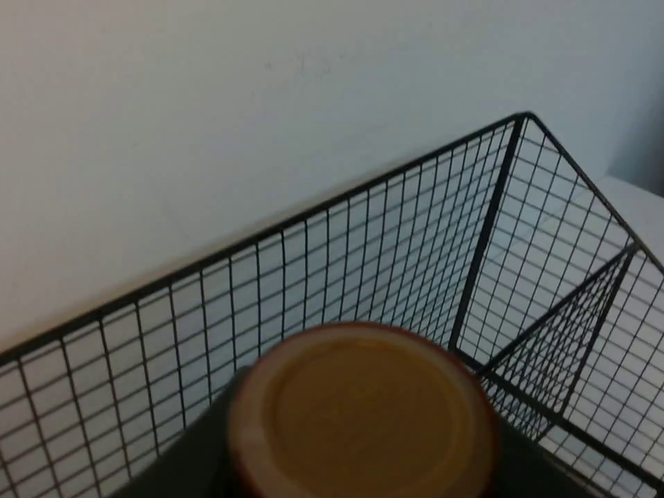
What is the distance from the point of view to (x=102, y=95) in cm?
23.2

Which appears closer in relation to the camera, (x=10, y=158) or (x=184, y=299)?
(x=10, y=158)

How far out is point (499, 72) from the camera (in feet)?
1.480

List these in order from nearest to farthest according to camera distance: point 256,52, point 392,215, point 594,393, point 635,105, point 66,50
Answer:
point 66,50
point 256,52
point 392,215
point 594,393
point 635,105

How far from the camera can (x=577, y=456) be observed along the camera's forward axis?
502 millimetres

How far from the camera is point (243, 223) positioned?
326 millimetres

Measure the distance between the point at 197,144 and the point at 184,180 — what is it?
1.8cm

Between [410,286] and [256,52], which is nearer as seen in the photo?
[256,52]

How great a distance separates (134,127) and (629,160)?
78.3cm

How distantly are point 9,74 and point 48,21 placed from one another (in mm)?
21

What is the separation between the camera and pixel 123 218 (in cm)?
26.9

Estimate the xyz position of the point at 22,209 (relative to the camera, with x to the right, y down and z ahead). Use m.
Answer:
(-0.114, -0.015, 0.231)

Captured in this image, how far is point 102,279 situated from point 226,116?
9.1 cm

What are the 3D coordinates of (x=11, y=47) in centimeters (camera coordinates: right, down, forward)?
(-10.2, -6.4, 20.1)

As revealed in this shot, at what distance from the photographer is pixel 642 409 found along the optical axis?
551 millimetres

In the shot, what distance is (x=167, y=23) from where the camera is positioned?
23.8cm

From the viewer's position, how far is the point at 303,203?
1.163 ft

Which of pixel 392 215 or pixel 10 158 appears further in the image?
pixel 392 215

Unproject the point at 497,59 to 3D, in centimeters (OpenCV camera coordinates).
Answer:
(11.6, -13.3, 44.1)

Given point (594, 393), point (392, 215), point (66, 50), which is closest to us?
point (66, 50)

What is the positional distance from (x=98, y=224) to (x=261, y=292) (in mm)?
115

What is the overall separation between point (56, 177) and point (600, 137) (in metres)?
0.634

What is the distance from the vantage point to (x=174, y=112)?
260 millimetres
